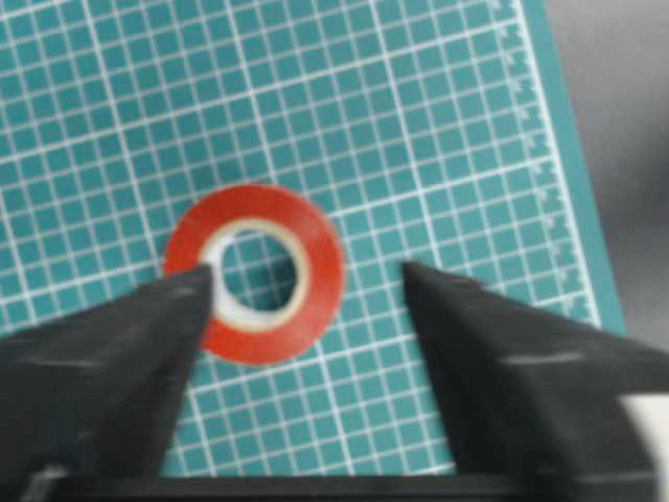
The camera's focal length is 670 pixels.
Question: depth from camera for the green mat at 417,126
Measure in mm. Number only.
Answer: 234

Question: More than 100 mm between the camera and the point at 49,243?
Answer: yes

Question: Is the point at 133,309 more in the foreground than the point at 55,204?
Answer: yes

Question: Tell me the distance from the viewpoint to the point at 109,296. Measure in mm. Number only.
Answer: 242

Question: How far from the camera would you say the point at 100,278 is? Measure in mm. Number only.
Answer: 242

